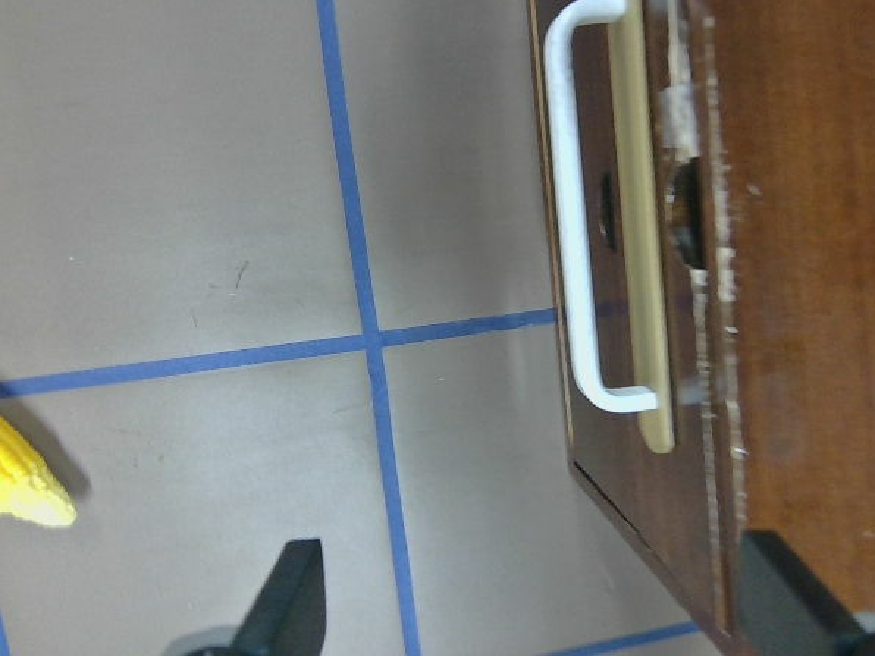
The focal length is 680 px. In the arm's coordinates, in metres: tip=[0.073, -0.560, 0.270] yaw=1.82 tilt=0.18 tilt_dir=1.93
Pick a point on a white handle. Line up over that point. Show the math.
White handle: at (602, 9)
Going straight down, the gripper lands at: (419, 359)
Error right in the picture ≈ 0.062 m
Error up in the picture ≈ 0.162 m
Picture right, in the arm's axes = (cos(yaw), sin(yaw)) = (cos(1.82), sin(1.82)) = (-0.247, 0.969)
Picture up, in the arm's axes = (-sin(yaw), cos(yaw)) = (-0.969, -0.247)
Move = error right × picture right + error up × picture up = 0.062 × (-0.247, 0.969) + 0.162 × (-0.969, -0.247) = (-0.172, 0.020) m
New position = tip + move = (0.073, -0.560) + (-0.172, 0.020) = (-0.099, -0.540) m
Length of the move = √((-0.172)² + 0.020²) = 0.173 m
Already lined up (within 0.02 m)? 0.173 ≥ 0.02, so no
